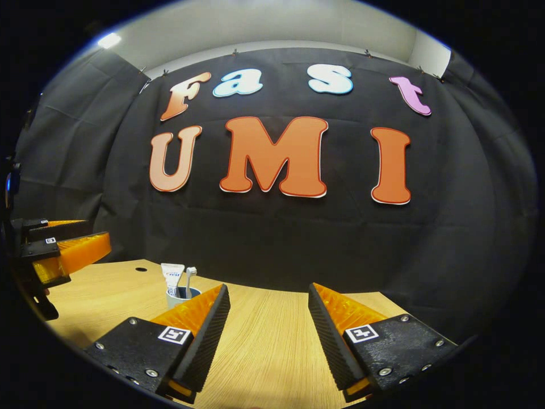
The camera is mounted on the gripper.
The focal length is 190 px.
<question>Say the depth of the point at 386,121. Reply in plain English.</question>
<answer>The point at 386,121 appears at a camera distance of 50.5 cm.</answer>
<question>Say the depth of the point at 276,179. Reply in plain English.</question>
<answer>The point at 276,179 appears at a camera distance of 58.4 cm.</answer>
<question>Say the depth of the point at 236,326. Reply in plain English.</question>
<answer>The point at 236,326 appears at a camera distance of 32.5 cm.</answer>
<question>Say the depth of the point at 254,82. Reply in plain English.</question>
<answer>The point at 254,82 appears at a camera distance of 60.4 cm.</answer>
